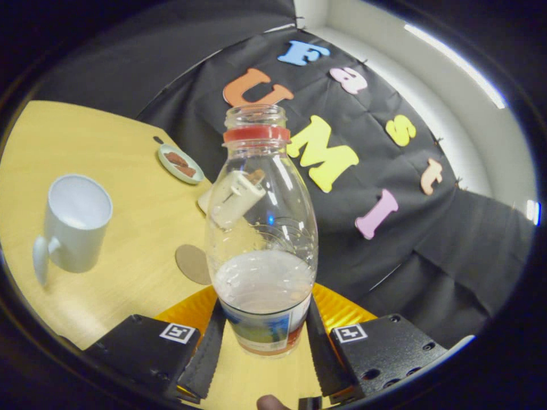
Work out whether point (149, 273) or point (229, 77) is the more distant one. In this photo, of point (149, 273) and point (229, 77), the more distant one is point (229, 77).
What's the range from the camera to point (365, 204) (meters)? Looking through the camera, point (365, 204) is about 0.852 meters away.
Which is the more distant of point (392, 186) and point (159, 204)? Between point (392, 186) and point (159, 204), the more distant from the lens is point (392, 186).
Quick one: depth of point (405, 188) (meters)? Point (405, 188) appears at a camera distance of 0.876 meters.
How far would I have to move to get from point (149, 273) to point (159, 204) in a straight line (meters)? Point (149, 273) and point (159, 204) are 0.220 meters apart.
Point (239, 212) — depth (meters)? Relative to the camera, point (239, 212) sits at a depth of 0.085 meters.
What's the 3D distance point (365, 204) to point (239, 212) (meters)? Going straight from point (365, 204) to point (239, 212) covers 0.902 meters.
